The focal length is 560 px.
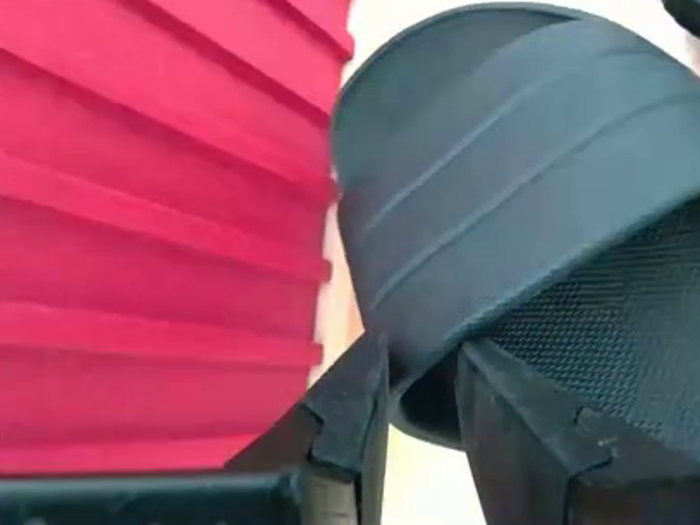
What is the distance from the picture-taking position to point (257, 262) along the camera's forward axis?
0.620 ft

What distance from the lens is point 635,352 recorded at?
12.6cm

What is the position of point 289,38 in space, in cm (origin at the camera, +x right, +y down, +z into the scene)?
(-2.2, -8.3, 20.6)

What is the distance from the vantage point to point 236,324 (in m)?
0.184

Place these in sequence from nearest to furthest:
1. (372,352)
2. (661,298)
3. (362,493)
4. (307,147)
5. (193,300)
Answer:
(362,493) < (372,352) < (661,298) < (193,300) < (307,147)

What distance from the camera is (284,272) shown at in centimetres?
20.1

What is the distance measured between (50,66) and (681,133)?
0.139m

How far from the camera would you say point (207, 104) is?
0.174 metres

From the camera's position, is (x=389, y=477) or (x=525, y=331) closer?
(x=525, y=331)

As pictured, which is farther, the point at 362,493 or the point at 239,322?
the point at 239,322

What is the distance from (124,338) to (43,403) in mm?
24

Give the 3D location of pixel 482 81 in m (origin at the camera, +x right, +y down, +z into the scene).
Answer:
(0.029, -0.039, 0.119)

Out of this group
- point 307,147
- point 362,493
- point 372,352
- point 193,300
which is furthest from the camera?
point 307,147

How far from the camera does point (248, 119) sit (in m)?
0.189

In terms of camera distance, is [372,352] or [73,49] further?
[73,49]

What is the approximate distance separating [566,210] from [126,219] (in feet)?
0.365

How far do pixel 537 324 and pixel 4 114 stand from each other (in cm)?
13.2

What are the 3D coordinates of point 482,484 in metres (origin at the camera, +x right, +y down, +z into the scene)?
(0.021, 0.035, 0.086)

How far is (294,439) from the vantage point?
0.064 m

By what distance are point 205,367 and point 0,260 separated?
2.63 inches

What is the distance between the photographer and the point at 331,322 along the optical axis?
0.216 metres

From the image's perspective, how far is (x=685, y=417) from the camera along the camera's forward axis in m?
0.120

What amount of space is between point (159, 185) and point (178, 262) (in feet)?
0.075
